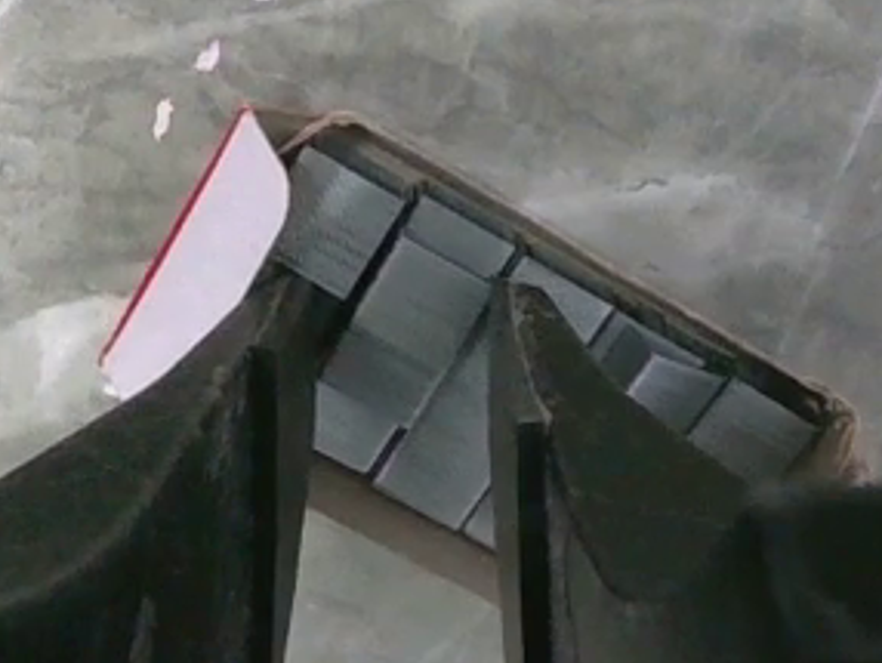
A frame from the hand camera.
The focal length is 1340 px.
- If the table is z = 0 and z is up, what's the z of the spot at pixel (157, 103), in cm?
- It's 0.0 centimetres up.
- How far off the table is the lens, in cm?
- It's 14.8 centimetres up.
